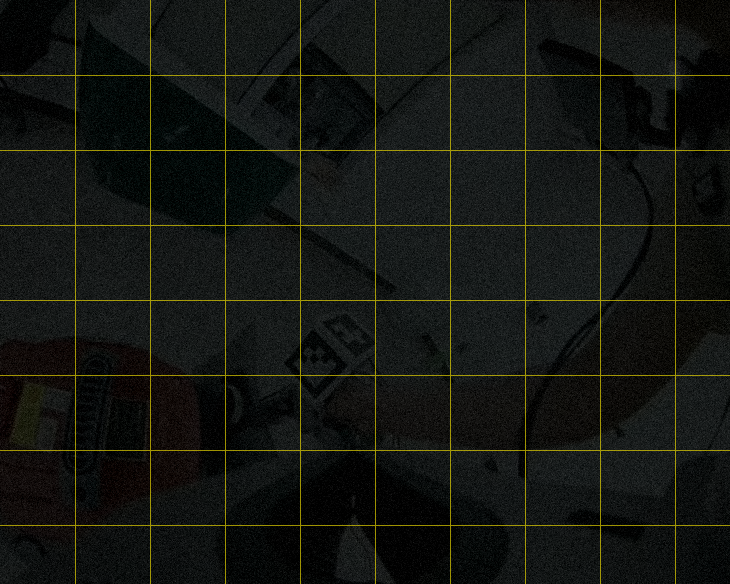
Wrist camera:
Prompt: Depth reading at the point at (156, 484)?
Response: Roughly 0.13 metres from the viewpoint.

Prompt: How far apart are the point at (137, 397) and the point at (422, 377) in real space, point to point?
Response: The distance is about 1.89 metres.

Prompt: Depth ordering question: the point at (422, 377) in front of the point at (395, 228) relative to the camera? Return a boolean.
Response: true

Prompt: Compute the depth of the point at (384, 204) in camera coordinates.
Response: It's 2.01 metres away.

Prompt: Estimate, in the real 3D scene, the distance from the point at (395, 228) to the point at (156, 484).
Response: 2.25 metres

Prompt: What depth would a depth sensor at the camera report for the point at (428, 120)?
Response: Estimated at 1.64 metres.

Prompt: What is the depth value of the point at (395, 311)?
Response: I'd say 2.09 metres.

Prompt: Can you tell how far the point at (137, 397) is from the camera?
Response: Roughly 0.17 metres from the viewpoint.

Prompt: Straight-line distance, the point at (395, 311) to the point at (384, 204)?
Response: Straight line: 0.91 metres.

